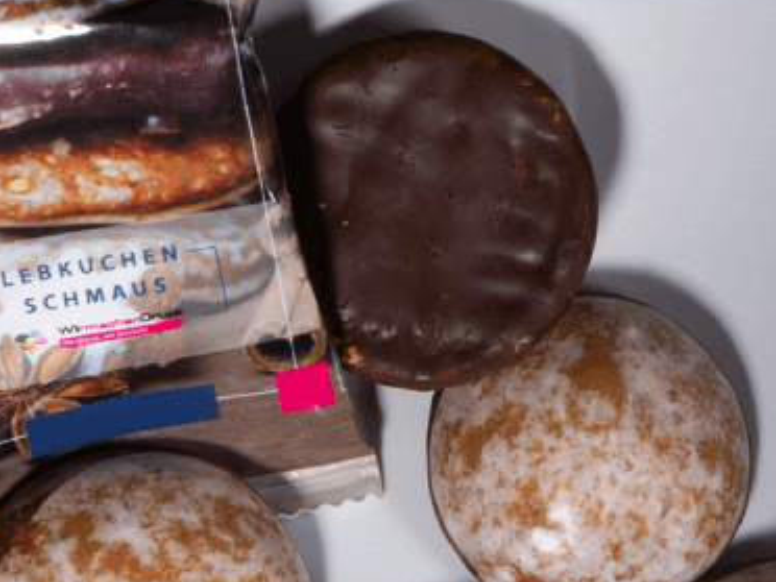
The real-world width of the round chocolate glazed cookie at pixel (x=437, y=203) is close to 49 mm.
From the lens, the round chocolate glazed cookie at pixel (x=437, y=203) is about 356 mm away.
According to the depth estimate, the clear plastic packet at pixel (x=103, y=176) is 350 mm from the camera.
